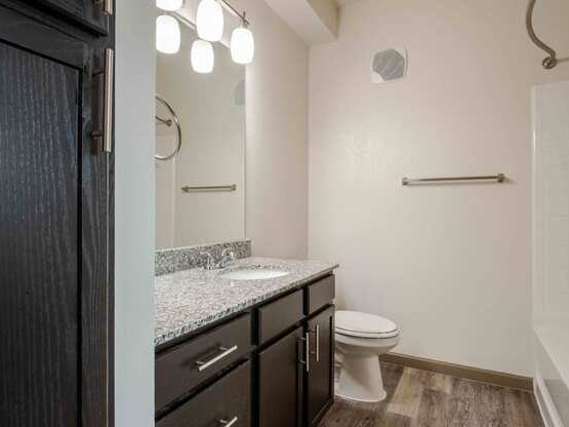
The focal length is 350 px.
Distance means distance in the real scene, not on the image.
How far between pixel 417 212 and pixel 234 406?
1.83m

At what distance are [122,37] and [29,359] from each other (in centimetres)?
53

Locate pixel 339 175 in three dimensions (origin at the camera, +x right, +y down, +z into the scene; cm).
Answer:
(43, -30, 272)

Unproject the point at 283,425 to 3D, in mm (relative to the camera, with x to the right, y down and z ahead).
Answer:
(-4, 830, 1384)

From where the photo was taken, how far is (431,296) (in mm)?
2402

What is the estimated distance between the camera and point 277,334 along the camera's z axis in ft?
4.38

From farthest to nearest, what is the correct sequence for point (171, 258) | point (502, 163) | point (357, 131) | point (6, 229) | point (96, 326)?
point (357, 131) > point (502, 163) > point (171, 258) > point (96, 326) > point (6, 229)

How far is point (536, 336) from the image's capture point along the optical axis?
200 centimetres

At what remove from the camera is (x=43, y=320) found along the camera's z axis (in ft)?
1.65

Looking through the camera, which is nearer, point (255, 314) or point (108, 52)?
point (108, 52)

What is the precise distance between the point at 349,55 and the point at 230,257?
182 centimetres

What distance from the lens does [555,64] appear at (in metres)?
2.05

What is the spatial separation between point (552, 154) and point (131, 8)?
232 centimetres

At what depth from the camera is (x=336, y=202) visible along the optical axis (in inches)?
108

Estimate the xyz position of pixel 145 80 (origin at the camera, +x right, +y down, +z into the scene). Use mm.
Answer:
(-265, -252, 672)

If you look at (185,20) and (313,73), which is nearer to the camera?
(185,20)

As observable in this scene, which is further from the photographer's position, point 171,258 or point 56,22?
point 171,258

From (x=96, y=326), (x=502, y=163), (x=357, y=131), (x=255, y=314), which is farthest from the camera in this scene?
(x=357, y=131)

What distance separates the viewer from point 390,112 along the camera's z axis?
2534mm

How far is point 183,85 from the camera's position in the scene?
1716 millimetres

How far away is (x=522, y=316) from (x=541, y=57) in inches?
61.7

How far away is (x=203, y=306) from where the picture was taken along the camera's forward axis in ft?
3.40

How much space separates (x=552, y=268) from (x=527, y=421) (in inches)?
33.6
